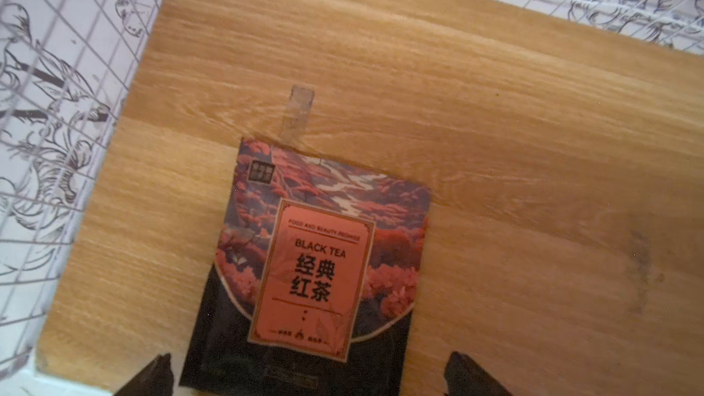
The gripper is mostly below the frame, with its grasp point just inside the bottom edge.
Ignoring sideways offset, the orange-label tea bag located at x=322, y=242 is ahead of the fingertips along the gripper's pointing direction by 3.2 cm.
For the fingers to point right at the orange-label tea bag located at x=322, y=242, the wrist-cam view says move up.
